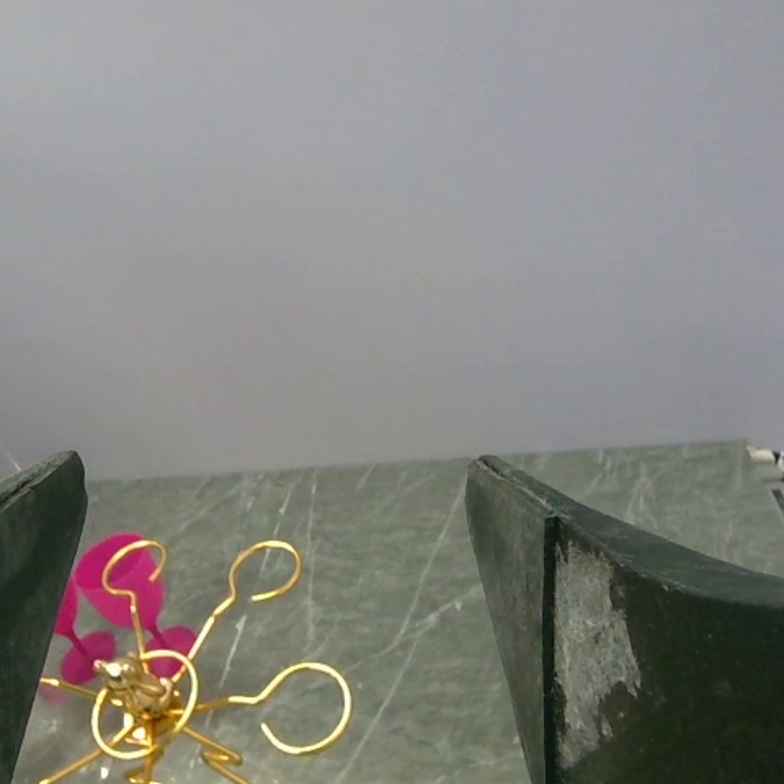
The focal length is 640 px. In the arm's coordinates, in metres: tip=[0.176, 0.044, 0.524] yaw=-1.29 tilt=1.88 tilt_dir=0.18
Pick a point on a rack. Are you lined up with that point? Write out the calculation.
Rack: at (149, 694)
Going straight down, the gripper lands: below the picture
Offset right in the picture ~ -0.154 m
Offset up in the picture ~ 0.102 m
Picture right, in the arm's axes = (cos(yaw), sin(yaw)) = (cos(-1.29), sin(-1.29)) = (0.277, -0.961)
Picture up, in the arm's axes = (-sin(yaw), cos(yaw)) = (0.961, 0.277)
Move = offset right * picture right + offset up * picture up = -0.154 * (0.277, -0.961) + 0.102 * (0.961, 0.277) = (0.055, 0.176) m
New position = tip + move = (0.176, 0.044) + (0.055, 0.176) = (0.231, 0.220) m
Length of the move = sqrt(0.055**2 + 0.176**2) = 0.184 m
Lined up (within 0.02 m)? 0.184 >= 0.02, so no
